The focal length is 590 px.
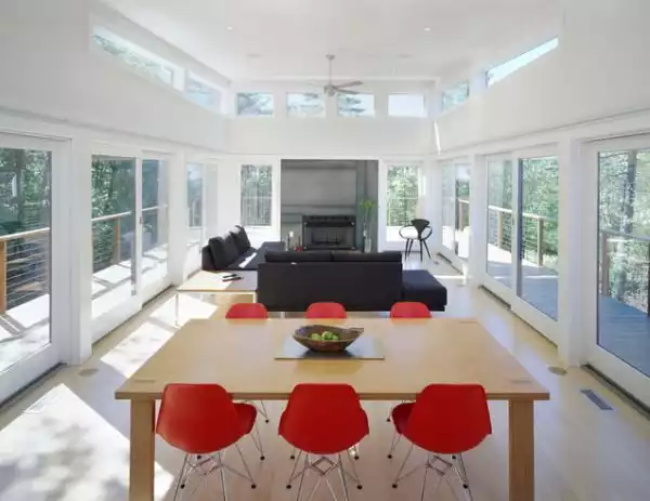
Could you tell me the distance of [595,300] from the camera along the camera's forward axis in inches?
211

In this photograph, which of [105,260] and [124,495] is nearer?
[124,495]

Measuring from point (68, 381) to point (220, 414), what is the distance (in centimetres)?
280

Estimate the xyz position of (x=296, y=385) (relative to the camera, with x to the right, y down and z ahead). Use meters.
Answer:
(-0.14, 0.64, 2.79)

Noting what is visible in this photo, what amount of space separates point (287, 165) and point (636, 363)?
31.5 feet

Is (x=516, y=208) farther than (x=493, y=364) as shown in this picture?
Yes

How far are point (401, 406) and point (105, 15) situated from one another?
5.25 meters

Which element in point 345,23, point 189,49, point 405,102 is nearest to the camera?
point 345,23

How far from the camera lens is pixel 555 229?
629 centimetres

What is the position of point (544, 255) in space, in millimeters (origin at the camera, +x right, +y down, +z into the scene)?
(2485, 61, 6641)

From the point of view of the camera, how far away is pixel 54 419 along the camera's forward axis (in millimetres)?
4223

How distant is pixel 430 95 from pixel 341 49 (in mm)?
4202

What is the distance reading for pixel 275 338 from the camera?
3666mm

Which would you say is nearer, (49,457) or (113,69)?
(49,457)

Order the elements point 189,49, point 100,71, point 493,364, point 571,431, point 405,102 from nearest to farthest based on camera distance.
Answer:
point 493,364, point 571,431, point 100,71, point 189,49, point 405,102

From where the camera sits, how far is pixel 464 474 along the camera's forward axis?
310 cm

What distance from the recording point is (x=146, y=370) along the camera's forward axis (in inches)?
121

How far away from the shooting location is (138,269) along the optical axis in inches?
297

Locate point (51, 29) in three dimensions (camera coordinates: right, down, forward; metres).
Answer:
(-2.25, -1.82, 4.82)

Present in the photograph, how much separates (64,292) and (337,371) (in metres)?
3.40

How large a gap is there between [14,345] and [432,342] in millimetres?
3380

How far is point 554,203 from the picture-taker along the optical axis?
6309mm

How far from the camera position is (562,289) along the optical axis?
559 cm
